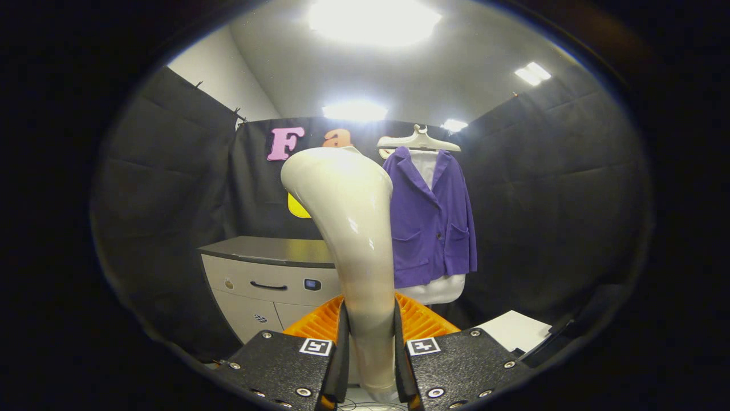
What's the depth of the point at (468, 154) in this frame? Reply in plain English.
In this image, the depth of the point at (468, 154) is roughly 46.6 inches.
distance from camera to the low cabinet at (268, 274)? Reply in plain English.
In this image, the depth of the low cabinet at (268, 274) is roughly 17.4 inches.
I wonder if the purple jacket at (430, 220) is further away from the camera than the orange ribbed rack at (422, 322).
Yes
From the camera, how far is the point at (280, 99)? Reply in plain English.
In camera coordinates, the point at (280, 99) has a depth of 81.7 inches.
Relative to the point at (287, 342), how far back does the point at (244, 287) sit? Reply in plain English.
The additional distance from the camera to the point at (244, 287), beyond the point at (287, 342), is 14.7 inches.
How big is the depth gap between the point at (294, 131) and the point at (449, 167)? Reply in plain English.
Measured from the camera, the point at (294, 131) sits behind the point at (449, 167) by 19.1 inches.
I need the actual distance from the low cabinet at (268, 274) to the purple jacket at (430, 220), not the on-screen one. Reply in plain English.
The distance separating the low cabinet at (268, 274) and the purple jacket at (430, 220) is roughly 22.8 inches.
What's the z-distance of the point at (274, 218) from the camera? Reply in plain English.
The depth at the point at (274, 218) is 42.7 inches.
